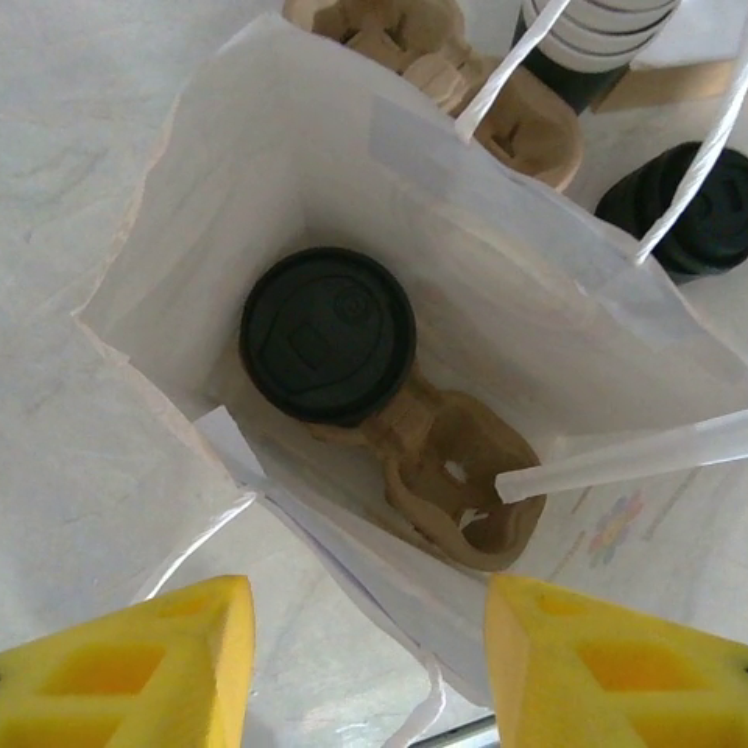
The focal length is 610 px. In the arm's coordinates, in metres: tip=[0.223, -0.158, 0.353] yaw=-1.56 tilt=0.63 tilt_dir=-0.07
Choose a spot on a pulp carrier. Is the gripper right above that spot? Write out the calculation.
Pulp carrier: pixel (454, 483)
Where the gripper would land: (347, 548)
Gap right in the picture: about 0.081 m
Gap up in the picture: about 0.018 m
Picture right, in the arm's axes = (cos(yaw), sin(yaw)) = (cos(-1.56), sin(-1.56)) = (0.011, -1.000)
Picture up, in the arm's axes = (-sin(yaw), cos(yaw)) = (1.000, 0.011)
Move = gap right * picture right + gap up * picture up = 0.081 * (0.011, -1.000) + 0.018 * (1.000, 0.011) = (0.019, -0.081) m
Target = tip + move = (0.223, -0.158) + (0.019, -0.081) = (0.242, -0.239) m
Distance to move = sqrt(0.019^2 + (-0.081)^2) = 0.083 m
Lined up (within 0.02 m)? 0.083 >= 0.02, so no
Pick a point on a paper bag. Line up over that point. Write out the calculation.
Paper bag: pixel (264, 141)
Where the gripper would land: (347, 548)
Gap right in the picture: about -0.031 m
Gap up in the picture: about 0.147 m
Picture right, in the arm's axes = (cos(yaw), sin(yaw)) = (cos(-1.56), sin(-1.56)) = (0.011, -1.000)
Picture up, in the arm's axes = (-sin(yaw), cos(yaw)) = (1.000, 0.011)
Move = gap right * picture right + gap up * picture up = -0.031 * (0.011, -1.000) + 0.147 * (1.000, 0.011) = (0.147, 0.033) m
Target = tip + move = (0.223, -0.158) + (0.147, 0.033) = (0.370, -0.125) m
Distance to move = sqrt(0.147^2 + 0.033^2) = 0.151 m
Lined up before moving (within 0.02 m)? 0.151 >= 0.02, so no
